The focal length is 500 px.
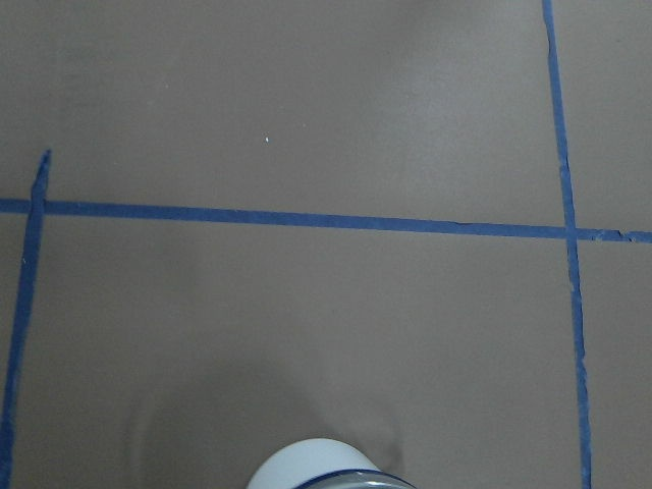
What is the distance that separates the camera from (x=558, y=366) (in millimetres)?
371

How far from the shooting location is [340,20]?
0.380 metres

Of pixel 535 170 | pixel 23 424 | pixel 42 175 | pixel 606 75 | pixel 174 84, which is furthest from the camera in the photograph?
pixel 606 75

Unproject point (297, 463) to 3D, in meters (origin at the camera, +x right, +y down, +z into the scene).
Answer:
(-0.041, 0.128, 0.290)

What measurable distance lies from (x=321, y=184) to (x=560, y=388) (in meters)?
0.231

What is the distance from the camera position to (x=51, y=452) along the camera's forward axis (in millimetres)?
292

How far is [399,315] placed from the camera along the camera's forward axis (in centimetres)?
35.1

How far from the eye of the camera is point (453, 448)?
13.54 inches

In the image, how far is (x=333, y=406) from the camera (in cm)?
33.1

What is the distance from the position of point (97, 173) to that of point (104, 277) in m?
0.068

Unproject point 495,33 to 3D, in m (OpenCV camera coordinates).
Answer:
(0.104, -0.174, 0.408)

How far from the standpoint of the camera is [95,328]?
1.011 feet

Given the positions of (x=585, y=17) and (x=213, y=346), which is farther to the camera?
(x=585, y=17)

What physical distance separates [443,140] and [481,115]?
0.130ft

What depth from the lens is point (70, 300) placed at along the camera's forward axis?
0.308 m

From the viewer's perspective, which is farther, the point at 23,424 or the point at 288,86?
the point at 288,86

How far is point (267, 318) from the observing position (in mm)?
331

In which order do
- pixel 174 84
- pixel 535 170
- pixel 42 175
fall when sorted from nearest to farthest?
pixel 42 175
pixel 174 84
pixel 535 170

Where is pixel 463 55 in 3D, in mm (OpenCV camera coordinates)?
(75, -152, 398)

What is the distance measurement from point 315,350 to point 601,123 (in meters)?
0.299

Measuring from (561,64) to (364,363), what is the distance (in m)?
0.295

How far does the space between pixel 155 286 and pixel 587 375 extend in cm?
31.5
